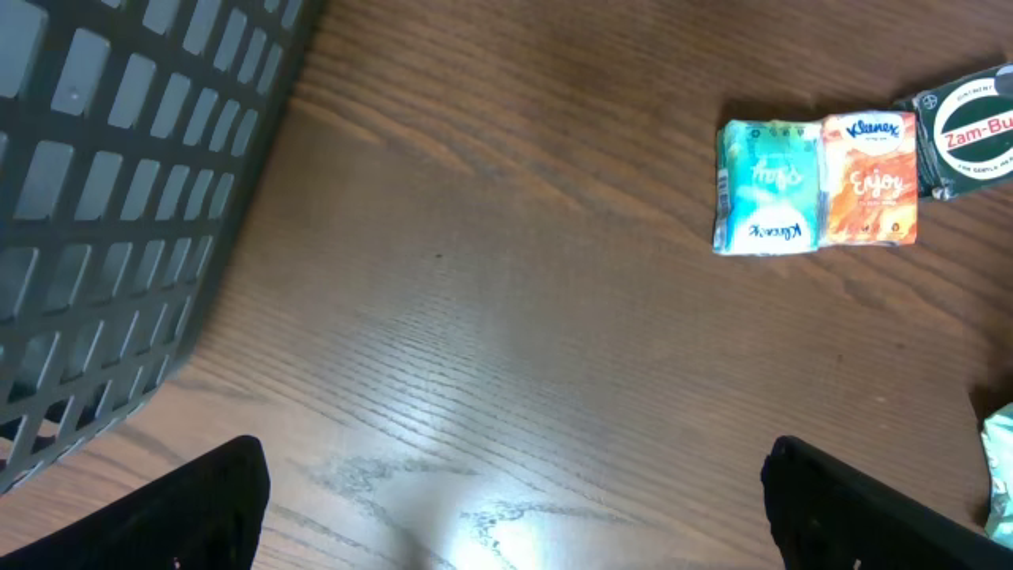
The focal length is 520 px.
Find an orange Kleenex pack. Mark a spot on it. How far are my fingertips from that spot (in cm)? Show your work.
Where the fingertips would meet: at (506, 468), depth ≈ 9.5 cm
Orange Kleenex pack: at (871, 140), depth ≈ 28.0 cm
Forward = object depth - fingertip depth = 28.0 - 9.5 = 18.5 cm
Right of the fingertips ≈ 19.9 cm
Down from the fingertips ≈ -11.4 cm
Straight-line distance = sqrt(forward^2 + right^2 + down^2) = sqrt(18.5^2 + 19.9^2 + (-11.4)^2) = 29.5 cm
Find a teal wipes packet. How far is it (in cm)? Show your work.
Position in the image: (768, 151)
Opposite edges: (769, 122), (769, 254)
Apparent span = 254 - 122 = 132 px
Actual span ≈ 7.3 cm
Depth = focal length * actual span / apparent span = 520 * 7.3 / 132 = 28.8 cm
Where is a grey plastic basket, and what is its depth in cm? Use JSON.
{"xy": [146, 81], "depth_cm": 18.4}
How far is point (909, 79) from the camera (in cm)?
30.6
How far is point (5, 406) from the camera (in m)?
0.18
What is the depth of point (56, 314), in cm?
18.6
